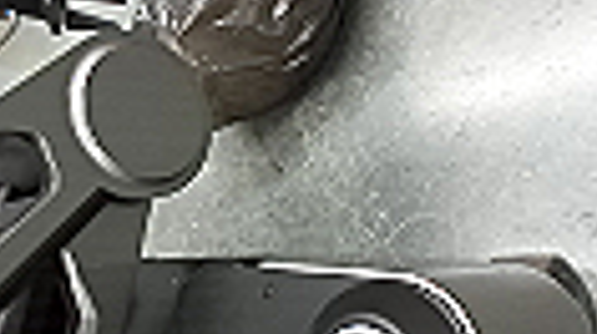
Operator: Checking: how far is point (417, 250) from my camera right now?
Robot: about 510 mm
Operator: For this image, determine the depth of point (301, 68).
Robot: about 622 mm
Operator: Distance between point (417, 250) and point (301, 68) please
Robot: about 286 mm
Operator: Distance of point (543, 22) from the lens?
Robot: about 478 mm
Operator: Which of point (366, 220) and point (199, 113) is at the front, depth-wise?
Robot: point (199, 113)
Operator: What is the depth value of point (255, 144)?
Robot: about 745 mm
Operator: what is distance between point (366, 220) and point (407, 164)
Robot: about 86 mm
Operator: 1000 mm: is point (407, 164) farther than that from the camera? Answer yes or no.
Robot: no
